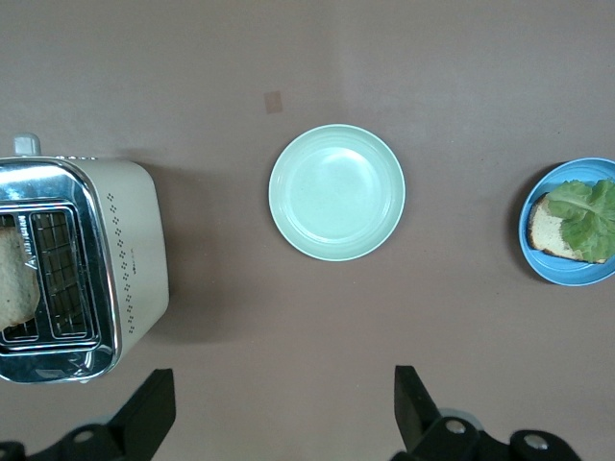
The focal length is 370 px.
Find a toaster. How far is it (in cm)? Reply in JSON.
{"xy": [84, 213], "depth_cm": 37.9}
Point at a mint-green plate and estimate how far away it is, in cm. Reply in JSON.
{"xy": [336, 184], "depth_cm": 55.7}
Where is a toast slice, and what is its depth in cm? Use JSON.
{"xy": [545, 239], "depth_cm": 57.1}
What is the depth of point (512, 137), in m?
0.56
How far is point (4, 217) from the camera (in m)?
0.38
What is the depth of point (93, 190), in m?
0.38
